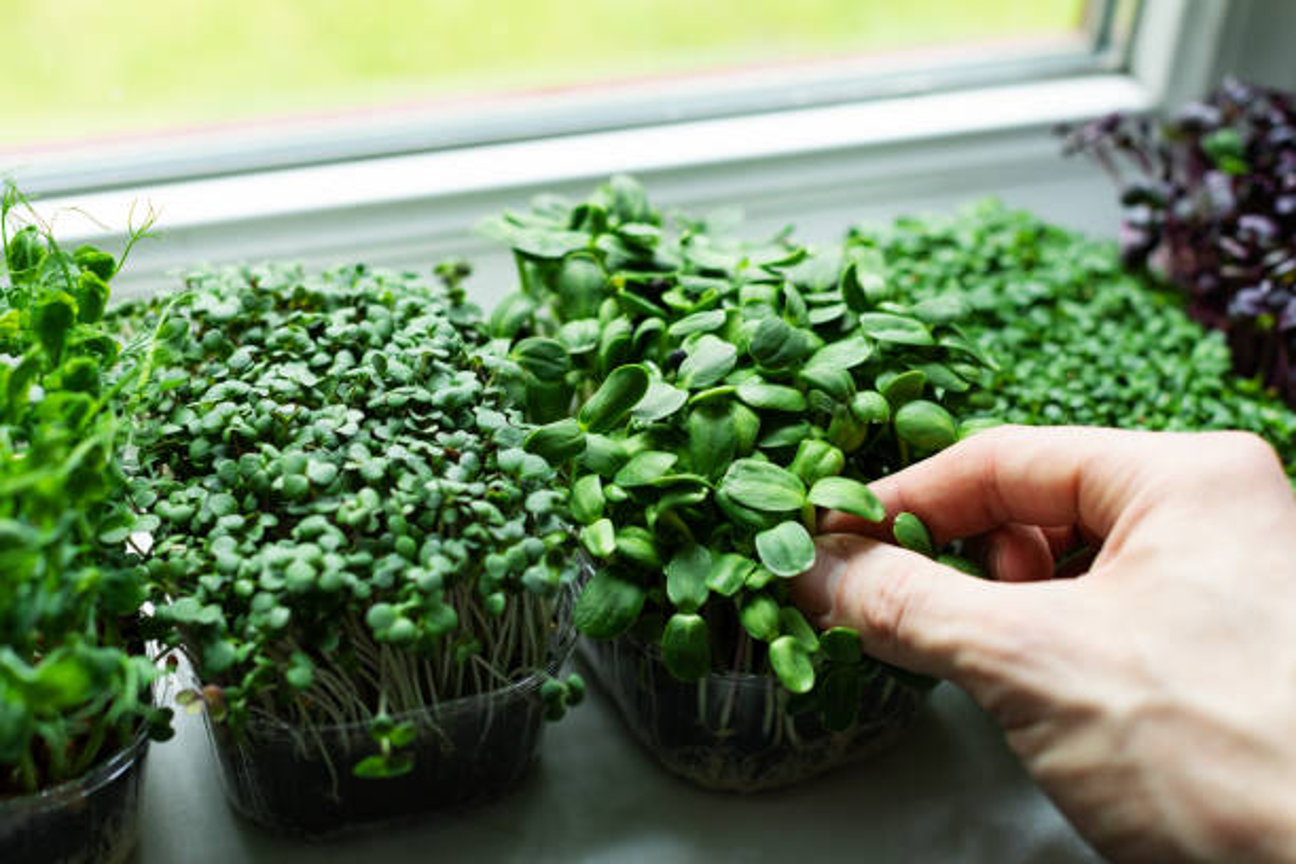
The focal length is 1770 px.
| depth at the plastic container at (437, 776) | 0.485 m |
